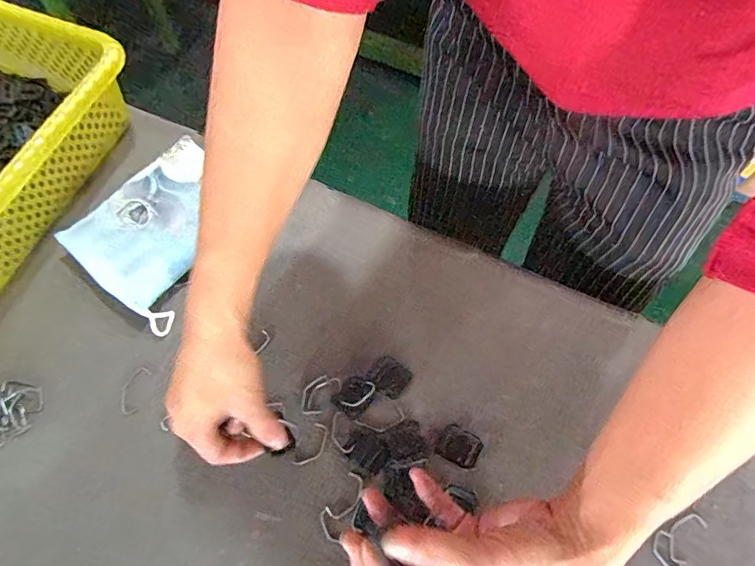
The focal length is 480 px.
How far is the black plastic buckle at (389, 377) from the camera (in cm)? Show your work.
Edge pixels: (371, 365), (406, 388)
Physical size ≈ 3.8 cm
Size in the image = √((406 - 371)² + (388 - 365)²) = 42 px
Depth = focal length × physical size / size in the image = 480 × 3.8 / 42 = 43.4 cm
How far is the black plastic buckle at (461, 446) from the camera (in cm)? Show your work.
Edge pixels: (436, 433), (479, 457)
Physical size ≈ 4.1 cm
Size in the image = √((479 - 436)² + (457 - 433)²) = 49 px
Depth = focal length × physical size / size in the image = 480 × 4.1 / 49 = 40.2 cm
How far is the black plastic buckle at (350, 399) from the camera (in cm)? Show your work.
Edge pixels: (367, 379), (341, 412)
Physical size ≈ 3.6 cm
Size in the image = √((367 - 341)² + (412 - 379)²) = 42 px
Depth = focal length × physical size / size in the image = 480 × 3.6 / 42 = 41.1 cm
